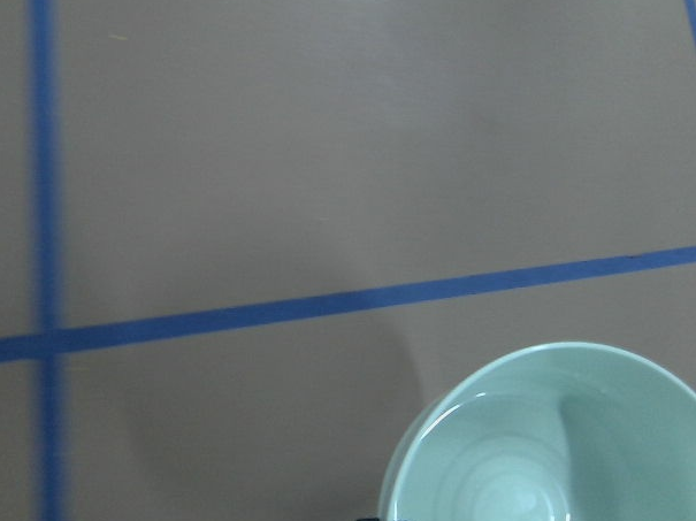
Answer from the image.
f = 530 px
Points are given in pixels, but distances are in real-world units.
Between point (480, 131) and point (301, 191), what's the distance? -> The direct distance between point (480, 131) and point (301, 191) works out to 107 mm.
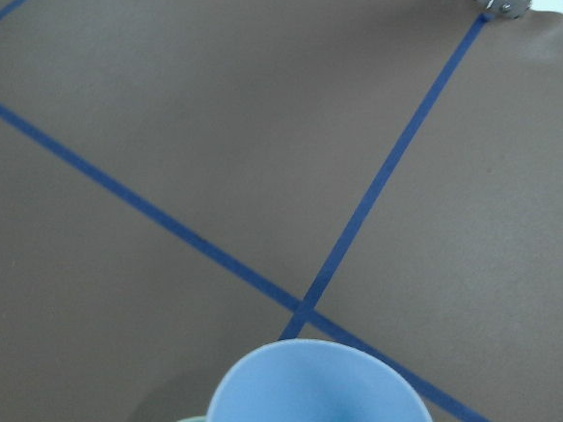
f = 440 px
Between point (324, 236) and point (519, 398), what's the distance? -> The direct distance between point (324, 236) and point (519, 398) works out to 185 mm.
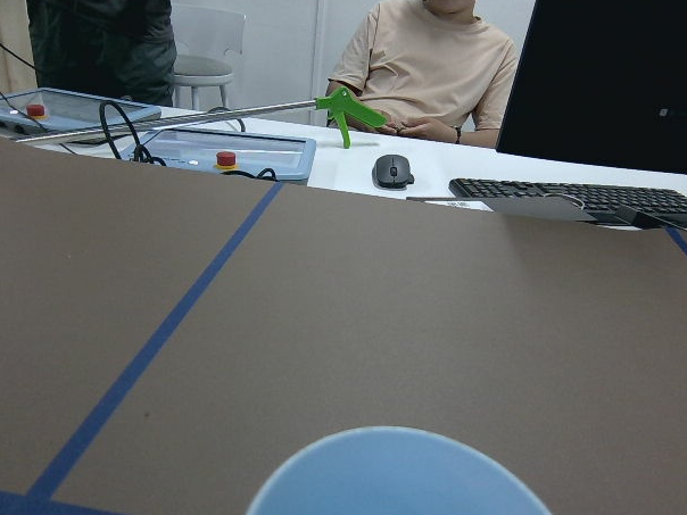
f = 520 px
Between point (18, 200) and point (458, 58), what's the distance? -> The direct distance between point (18, 200) and point (458, 58) works out to 1295 mm.
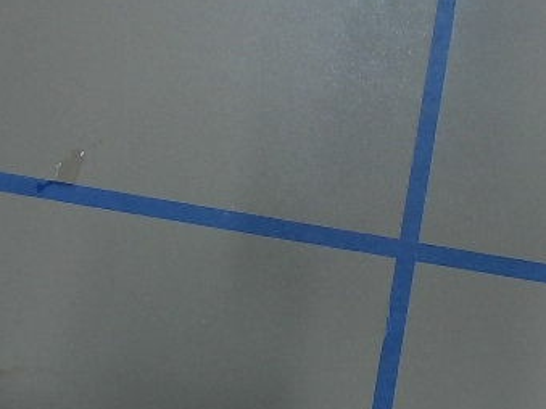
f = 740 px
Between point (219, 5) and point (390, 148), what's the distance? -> The direct distance between point (219, 5) and point (390, 148) works out to 124 mm.
